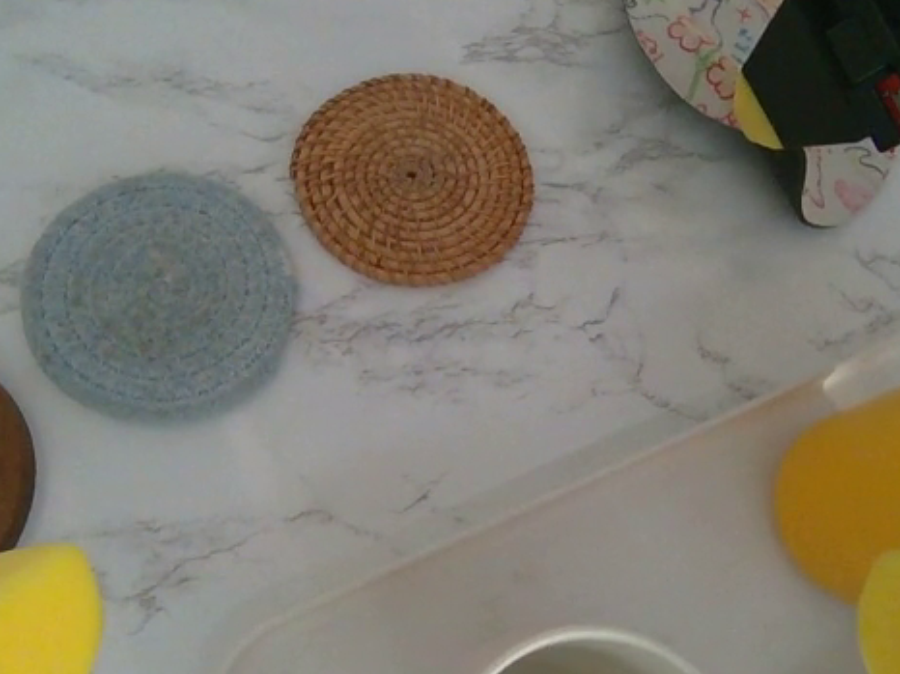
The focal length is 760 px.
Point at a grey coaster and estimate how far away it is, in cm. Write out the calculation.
Location: (157, 284)
Edge pixels: (23, 285), (293, 305)
Apparent size = √((293 − 23)² + (305 − 285)²) = 271 px
Real size ≈ 10.4 cm
Distance from the camera = focal length × real size ÷ apparent size = 760 × 10.4 ÷ 271 = 29.2 cm
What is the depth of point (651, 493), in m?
0.309
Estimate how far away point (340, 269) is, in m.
0.323
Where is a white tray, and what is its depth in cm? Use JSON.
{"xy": [642, 532], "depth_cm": 30.4}
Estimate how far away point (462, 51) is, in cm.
36.9
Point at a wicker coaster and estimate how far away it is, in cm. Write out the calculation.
Location: (410, 172)
Edge pixels: (302, 212), (525, 148)
Apparent size = √((525 − 302)² + (212 − 148)²) = 232 px
Real size ≈ 10.7 cm
Distance from the camera = focal length × real size ÷ apparent size = 760 × 10.7 ÷ 232 = 35.1 cm
